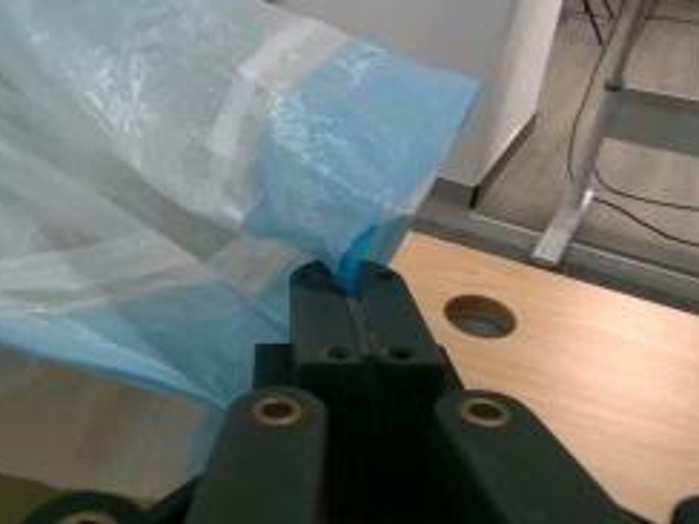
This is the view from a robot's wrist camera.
distance camera the bag located at (38, 118)
I need it in meters. Answer in JSON.
=> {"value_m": 0.150}
Camera distance of the spot at (594, 370) in meters? Answer in JSON.
=> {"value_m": 0.407}
Which is the more distant of the spot at (316, 425) and the spot at (10, 113)? Answer in JSON.
=> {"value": "spot at (10, 113)"}
What distance separates the spot at (396, 310) from the camera in meters? Answer in JSON.
=> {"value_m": 0.096}
The spot at (310, 7) is how far from the camera in meters? Answer in JSON.
=> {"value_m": 1.808}
Say which is more distant from the camera: the spot at (505, 319) or the spot at (201, 302). Answer in JSON.
=> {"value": "spot at (505, 319)"}
The bag located at (38, 118) to the spot at (310, 7), how far in meters? Answer in JSON.
=> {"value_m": 1.800}
